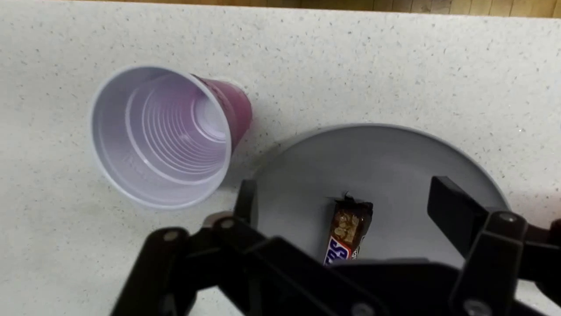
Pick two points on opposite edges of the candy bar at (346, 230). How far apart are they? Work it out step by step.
True size ≈ 3.2 cm
Edges: (330, 227), (365, 234)
Apparent size = √((365 - 330)² + (234 - 227)²) = 36 px
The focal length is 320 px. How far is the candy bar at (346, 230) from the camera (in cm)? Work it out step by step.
Distance from the camera = focal length · true size / apparent size = 320 · 3.2 / 36 = 28.4 cm
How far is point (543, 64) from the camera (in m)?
0.25
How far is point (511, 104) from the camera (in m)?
0.26
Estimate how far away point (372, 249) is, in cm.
31.6
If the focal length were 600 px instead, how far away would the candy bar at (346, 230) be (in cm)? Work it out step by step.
Distance from the camera = focal length · true size / apparent size = 600 · 3.2 / 36 = 53.3 cm
